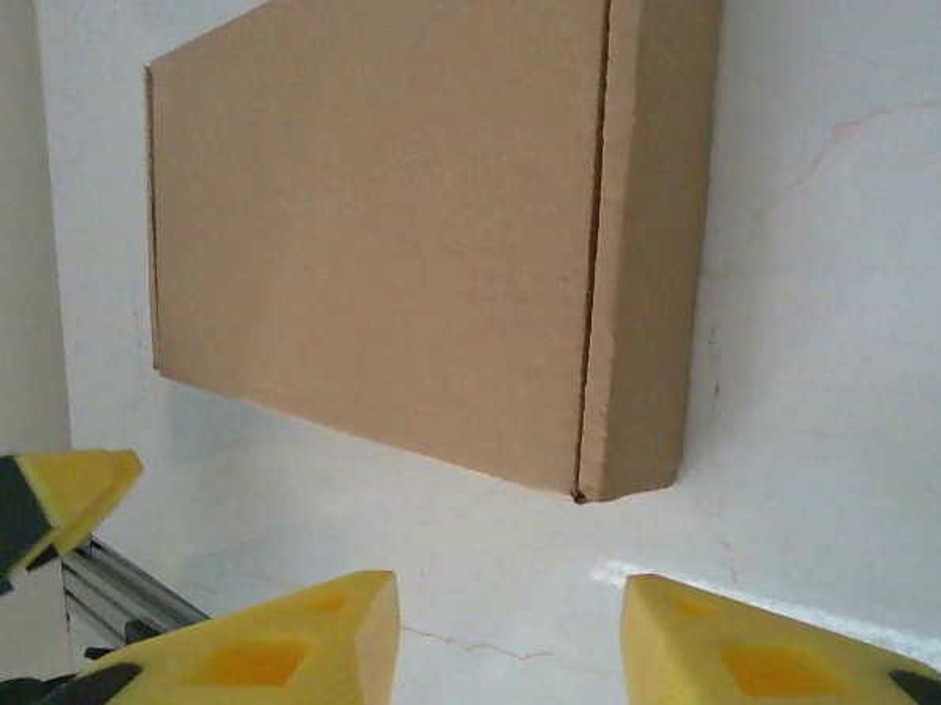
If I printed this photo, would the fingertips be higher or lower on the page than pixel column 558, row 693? Higher.
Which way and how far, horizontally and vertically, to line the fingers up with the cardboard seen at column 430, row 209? 0.9 inches left / 1.4 inches up.
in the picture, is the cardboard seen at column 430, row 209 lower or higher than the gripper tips Higher.
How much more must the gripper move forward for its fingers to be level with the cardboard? 4.6 inches.
